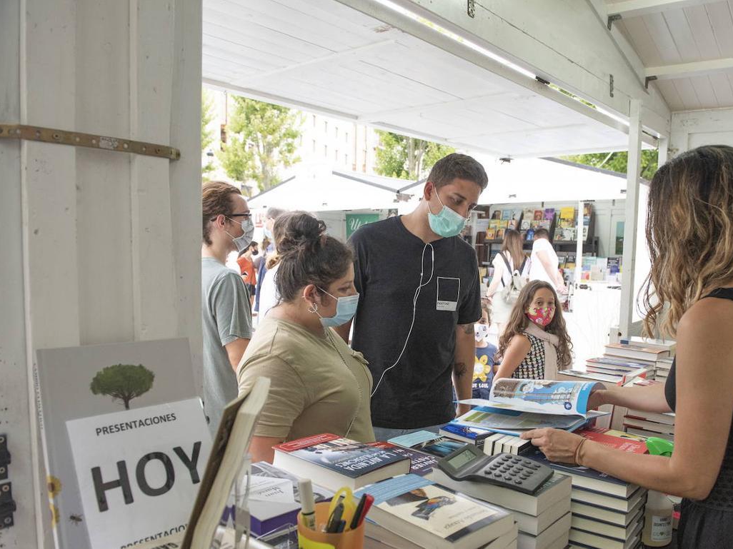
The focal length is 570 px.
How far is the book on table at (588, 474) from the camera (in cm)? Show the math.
Edges: (525, 455), (633, 493)
Physical span: about 25.2 cm
Span in the image = sqrt((633 - 525)^2 + (493 - 455)^2) = 114 px
Depth = focal length * physical span / span in the image = 570 * 25.2 / 114 = 126.0 cm
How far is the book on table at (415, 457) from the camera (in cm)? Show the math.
Edges: (370, 444), (436, 463)
Physical span: about 15.5 cm
Span in the image = sqrt((436 - 370)^2 + (463 - 444)^2) = 69 px
Depth = focal length * physical span / span in the image = 570 * 15.5 / 69 = 128.0 cm
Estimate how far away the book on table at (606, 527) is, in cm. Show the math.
Edges: (571, 526), (642, 526)
Physical span: about 15.5 cm
Span in the image = 642 - 571 = 71 px
Depth = focal length * physical span / span in the image = 570 * 15.5 / 71 = 124.4 cm
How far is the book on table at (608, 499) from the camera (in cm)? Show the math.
Edges: (571, 497), (643, 499)
Physical span: about 15.7 cm
Span in the image = sqrt((643 - 571)^2 + (499 - 497)^2) = 72 px
Depth = focal length * physical span / span in the image = 570 * 15.7 / 72 = 124.3 cm
